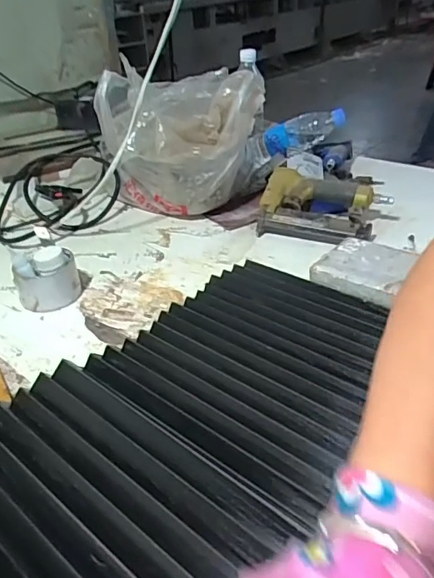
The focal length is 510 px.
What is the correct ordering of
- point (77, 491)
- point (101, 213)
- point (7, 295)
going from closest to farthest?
1. point (77, 491)
2. point (7, 295)
3. point (101, 213)

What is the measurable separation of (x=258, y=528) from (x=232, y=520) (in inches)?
0.75

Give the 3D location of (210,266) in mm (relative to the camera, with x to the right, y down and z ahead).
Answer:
(-10, -35, 776)

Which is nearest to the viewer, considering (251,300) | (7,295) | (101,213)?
(251,300)

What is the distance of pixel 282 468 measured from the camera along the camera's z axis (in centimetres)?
40.2

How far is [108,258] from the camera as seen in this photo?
0.823 metres

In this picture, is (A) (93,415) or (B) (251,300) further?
(B) (251,300)

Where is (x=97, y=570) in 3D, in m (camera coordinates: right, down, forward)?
(-0.078, 0.185, 0.333)

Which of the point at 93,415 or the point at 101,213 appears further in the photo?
the point at 101,213

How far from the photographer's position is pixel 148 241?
2.845 ft

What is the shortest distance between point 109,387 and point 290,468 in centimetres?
18.8

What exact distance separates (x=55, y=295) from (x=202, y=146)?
361mm

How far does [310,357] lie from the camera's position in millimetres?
513

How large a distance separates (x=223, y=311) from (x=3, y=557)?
1.088 ft

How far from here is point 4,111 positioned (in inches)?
51.59

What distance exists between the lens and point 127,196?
98.3 centimetres

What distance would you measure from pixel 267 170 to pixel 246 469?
72.8 centimetres

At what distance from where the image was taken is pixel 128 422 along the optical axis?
1.463ft

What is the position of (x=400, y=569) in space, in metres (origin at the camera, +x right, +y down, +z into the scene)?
(0.077, 0.119, 0.216)

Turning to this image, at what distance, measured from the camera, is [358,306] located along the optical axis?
0.585 metres

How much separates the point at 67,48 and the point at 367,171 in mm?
987

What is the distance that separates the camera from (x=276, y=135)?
1.083m

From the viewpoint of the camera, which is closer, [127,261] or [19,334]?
[19,334]
